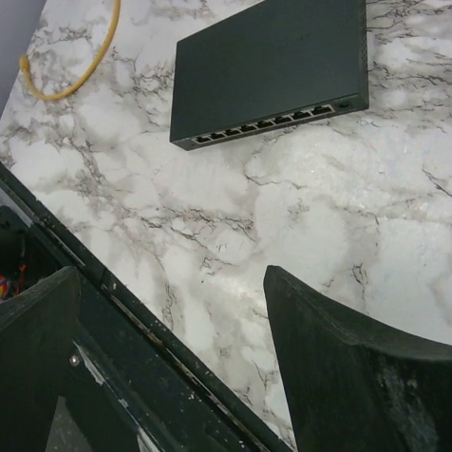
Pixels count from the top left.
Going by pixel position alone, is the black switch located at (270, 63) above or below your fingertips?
Above
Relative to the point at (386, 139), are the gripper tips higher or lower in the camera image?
Lower
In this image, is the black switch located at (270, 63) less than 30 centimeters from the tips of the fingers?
Yes
